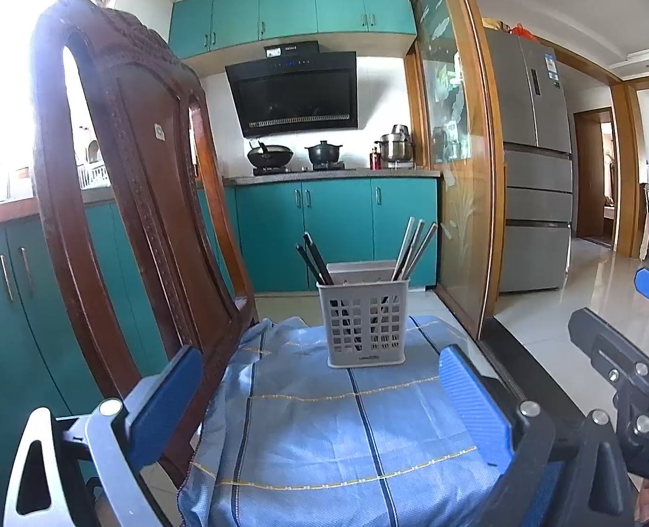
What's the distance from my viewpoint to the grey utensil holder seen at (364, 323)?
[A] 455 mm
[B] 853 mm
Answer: A
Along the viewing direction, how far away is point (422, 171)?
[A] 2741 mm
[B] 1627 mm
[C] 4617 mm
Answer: B
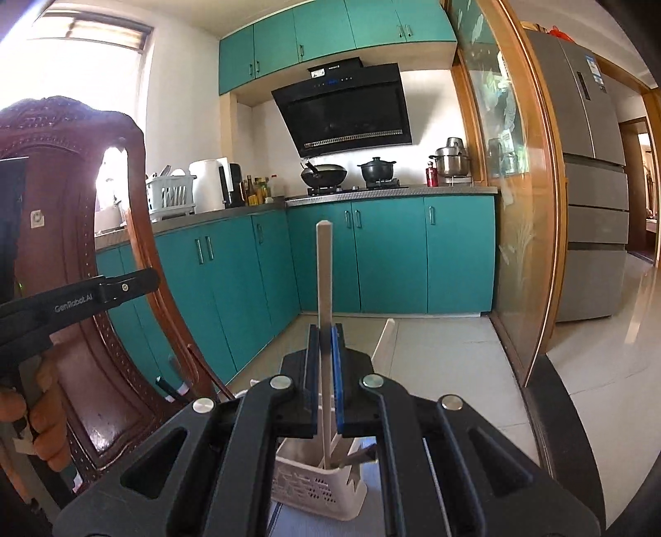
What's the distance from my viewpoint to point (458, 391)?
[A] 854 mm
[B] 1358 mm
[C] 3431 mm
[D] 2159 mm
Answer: A
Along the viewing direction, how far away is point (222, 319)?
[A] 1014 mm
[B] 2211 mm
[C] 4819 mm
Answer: A
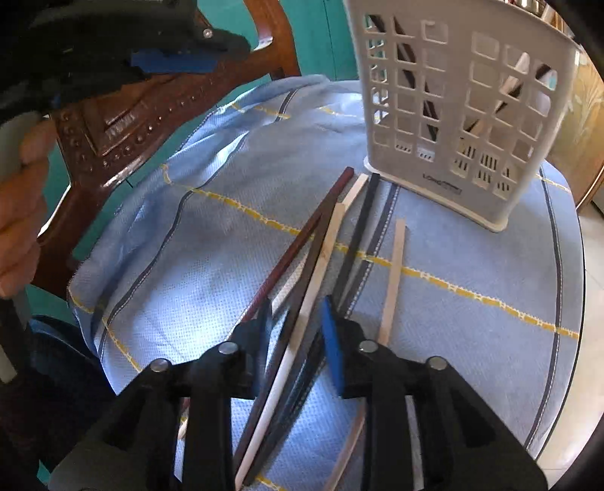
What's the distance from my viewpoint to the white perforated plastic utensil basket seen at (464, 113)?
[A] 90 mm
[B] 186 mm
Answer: A
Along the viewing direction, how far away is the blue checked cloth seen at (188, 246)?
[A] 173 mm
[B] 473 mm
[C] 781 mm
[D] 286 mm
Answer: A
